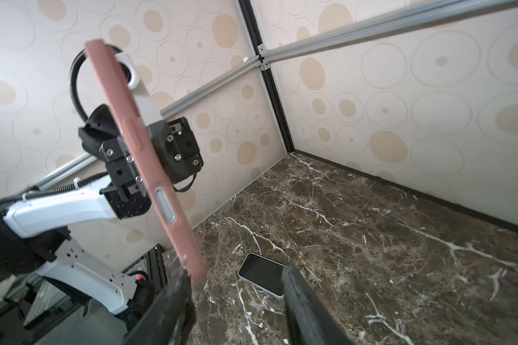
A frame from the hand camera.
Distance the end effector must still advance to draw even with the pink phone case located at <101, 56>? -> 5.4cm more.
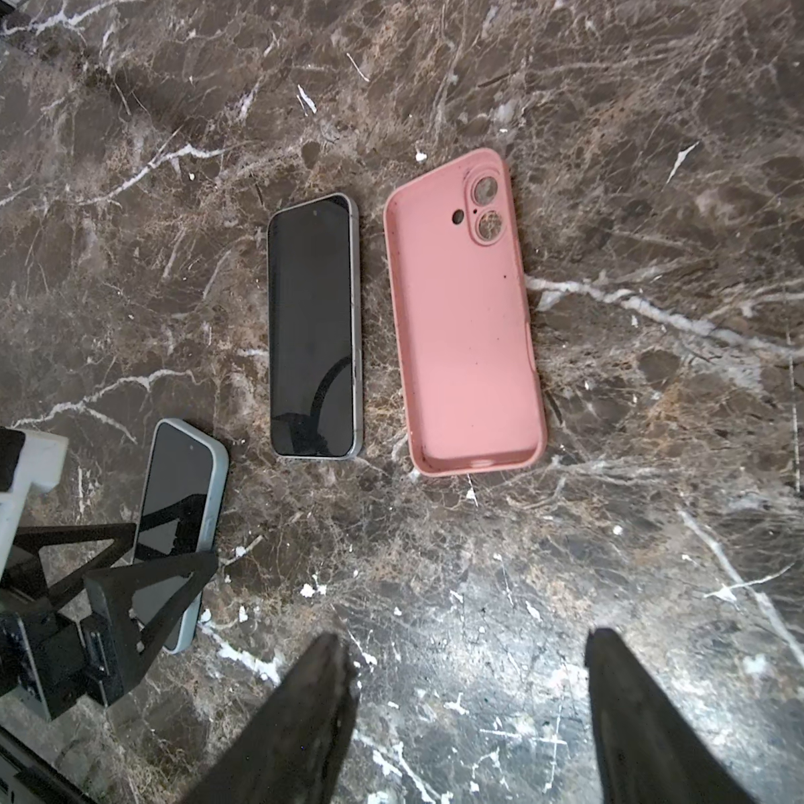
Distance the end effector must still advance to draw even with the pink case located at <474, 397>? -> 14.5cm more.
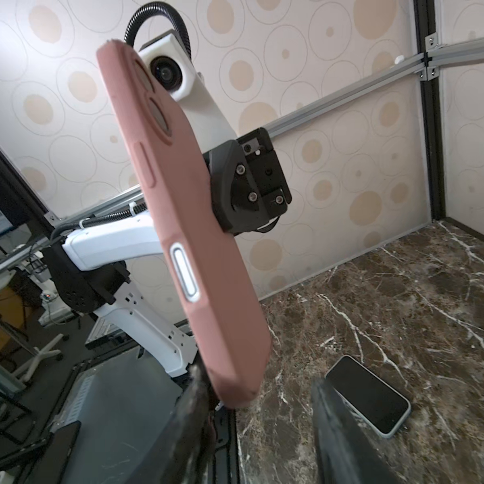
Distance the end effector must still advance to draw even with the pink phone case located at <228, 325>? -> 1.8cm more.
